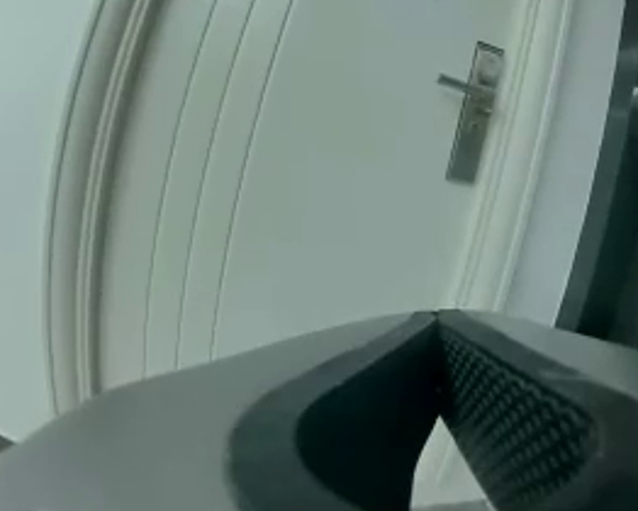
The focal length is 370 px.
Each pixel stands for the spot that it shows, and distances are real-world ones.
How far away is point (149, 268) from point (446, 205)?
68.5 centimetres

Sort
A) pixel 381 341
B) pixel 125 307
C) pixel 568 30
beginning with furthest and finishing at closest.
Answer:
1. pixel 125 307
2. pixel 568 30
3. pixel 381 341

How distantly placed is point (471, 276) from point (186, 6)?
0.877 m

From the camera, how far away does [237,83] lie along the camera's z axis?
73.5 cm

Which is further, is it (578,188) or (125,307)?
(125,307)

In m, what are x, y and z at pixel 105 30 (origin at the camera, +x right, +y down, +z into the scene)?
(-0.478, -0.422, 0.669)

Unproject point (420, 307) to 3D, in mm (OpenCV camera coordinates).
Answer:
(232, 131, 877)

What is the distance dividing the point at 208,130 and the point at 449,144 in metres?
0.527

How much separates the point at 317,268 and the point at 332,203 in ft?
0.498

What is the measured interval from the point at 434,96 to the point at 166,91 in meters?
0.585

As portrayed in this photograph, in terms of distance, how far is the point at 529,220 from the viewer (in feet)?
2.503

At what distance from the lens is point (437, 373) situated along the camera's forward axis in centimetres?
11.1

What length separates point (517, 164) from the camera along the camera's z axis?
0.719 meters

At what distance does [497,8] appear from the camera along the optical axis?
63.9 centimetres

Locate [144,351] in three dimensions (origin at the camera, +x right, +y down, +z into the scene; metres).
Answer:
(-0.422, 0.242, 0.941)

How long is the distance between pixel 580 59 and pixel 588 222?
41.8 centimetres

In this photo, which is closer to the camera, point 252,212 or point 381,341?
point 381,341

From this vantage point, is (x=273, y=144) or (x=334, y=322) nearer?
(x=273, y=144)

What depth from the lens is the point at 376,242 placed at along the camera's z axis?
83.0 cm

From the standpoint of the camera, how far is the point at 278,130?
76.3 cm

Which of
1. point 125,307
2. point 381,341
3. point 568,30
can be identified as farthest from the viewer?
point 125,307

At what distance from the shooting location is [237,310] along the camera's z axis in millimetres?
894

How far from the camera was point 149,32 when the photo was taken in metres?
0.708
